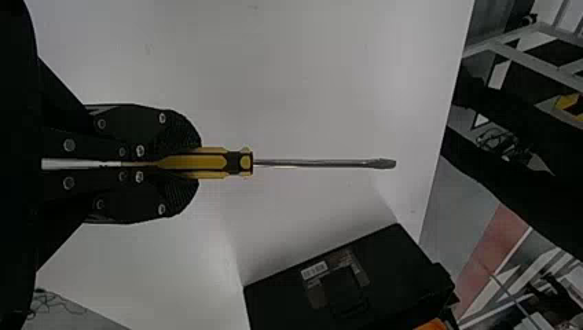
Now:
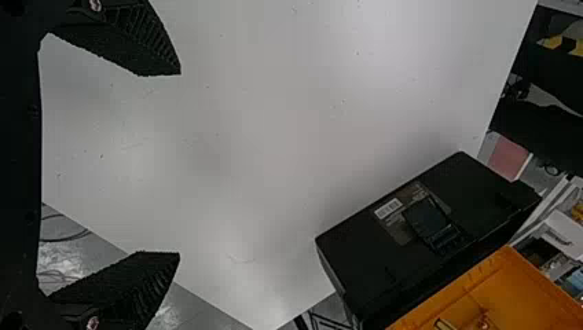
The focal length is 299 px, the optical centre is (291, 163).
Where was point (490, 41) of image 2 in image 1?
[402, 140]
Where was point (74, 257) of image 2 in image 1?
hidden
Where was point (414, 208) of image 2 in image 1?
[335, 274]
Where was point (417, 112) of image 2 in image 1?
[333, 192]
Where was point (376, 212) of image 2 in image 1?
[302, 272]
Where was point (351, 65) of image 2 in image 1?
hidden
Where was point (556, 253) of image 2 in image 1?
[577, 313]
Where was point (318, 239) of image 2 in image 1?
[246, 289]
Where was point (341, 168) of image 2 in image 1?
[259, 234]
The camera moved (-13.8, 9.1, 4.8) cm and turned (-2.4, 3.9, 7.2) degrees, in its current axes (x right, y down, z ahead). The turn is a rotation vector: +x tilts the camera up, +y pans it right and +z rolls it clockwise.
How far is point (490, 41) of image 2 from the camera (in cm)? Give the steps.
Same point in image 1: (402, 140)
Lens distortion: small
Without the rotation = (402, 140) rotated by (2.4, -3.9, -7.2) degrees = (375, 116)
Parallax in x = 375 - 490 = -115 px
Pixels from centre = 375 - 291 = 84 px
Depth = (focal length * move right - pixels from centre * move ahead) / parallax = (299 * (-13.8) - 84 * 4.8) / (-115) = (-4126.2 - 403.2) / (-115) = -4529.4 / (-115) = 39.4 cm
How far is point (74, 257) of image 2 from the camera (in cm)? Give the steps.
Same point in image 1: hidden, so can't triangulate
Estimated depth ~ 128.0 cm
